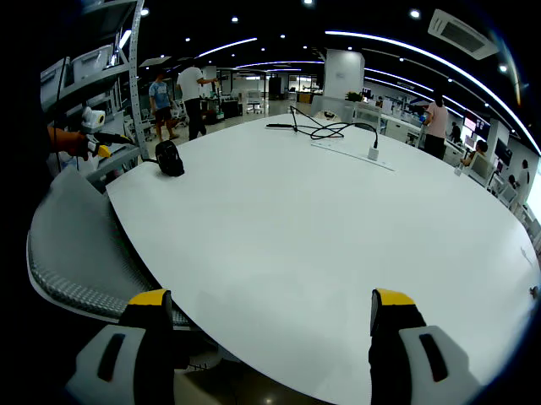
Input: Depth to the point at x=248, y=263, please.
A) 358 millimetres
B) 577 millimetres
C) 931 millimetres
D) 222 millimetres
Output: D)
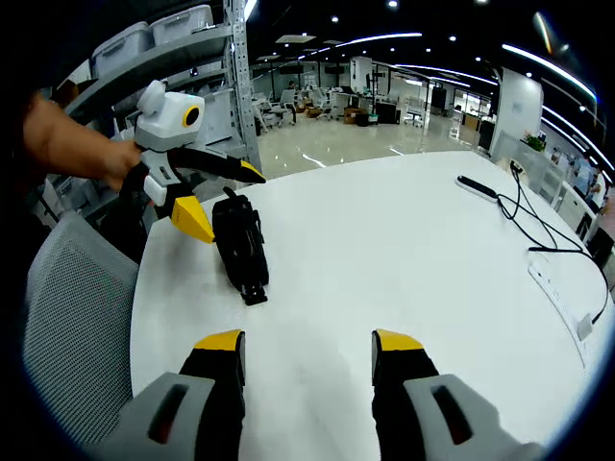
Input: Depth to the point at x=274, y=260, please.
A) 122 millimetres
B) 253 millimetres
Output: B)
